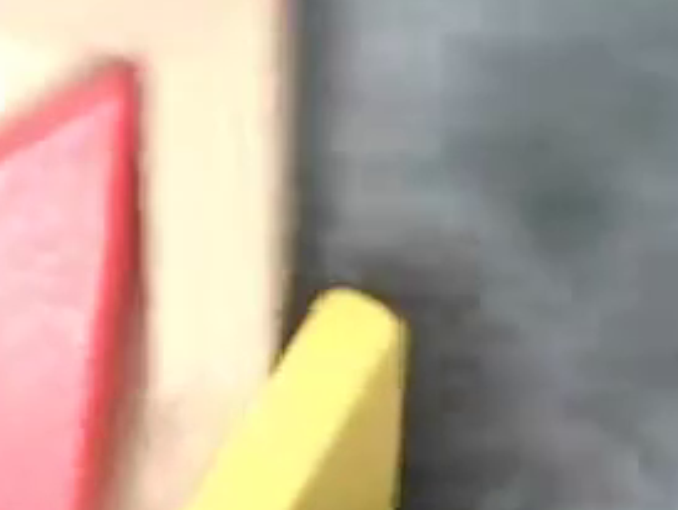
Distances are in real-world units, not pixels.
From the point at x=55, y=493 to the point at x=553, y=77 it is 6.1 centimetres.
From where the picture was taken, the point at x=429, y=392 is about 10.8 centimetres away.
The range from the camera to the point at x=55, y=493 is 11.1 centimetres.
The distance from the camera to the point at x=367, y=45 comes out to 9.4 centimetres.
The range from the camera to the point at x=553, y=77 is 9.2 centimetres.
From the viewpoint of this photo, the point at x=439, y=342 is 10.5 centimetres away.
The depth at the point at x=337, y=444 is 9.4 centimetres.
The camera is separated from the point at x=162, y=189 by 9.7 centimetres.
